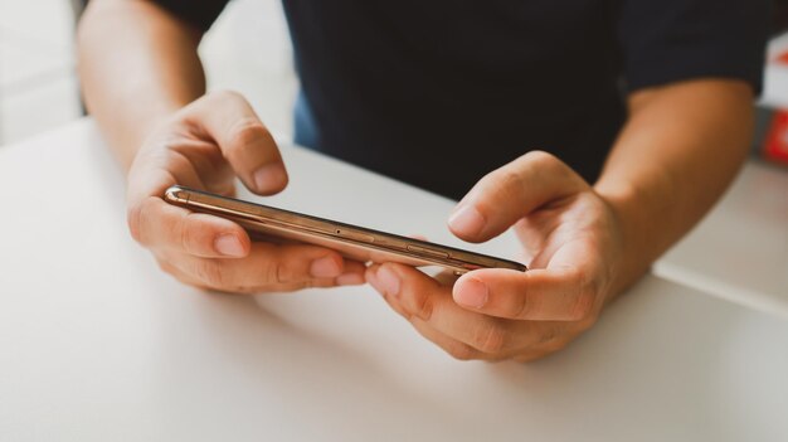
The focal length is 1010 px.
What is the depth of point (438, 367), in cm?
44.2
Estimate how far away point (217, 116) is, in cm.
47.2
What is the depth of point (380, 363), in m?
0.438
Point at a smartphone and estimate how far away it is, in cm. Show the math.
Pixel: (332, 233)
Edge pixels: (164, 195), (524, 271)
Size in the image = sqrt((524 - 164)**2 + (271 - 195)**2) = 368 px
True size ~ 14.6 cm
Distance = focal length * true size / size in the image = 1010 * 14.6 / 368 = 40.1 cm
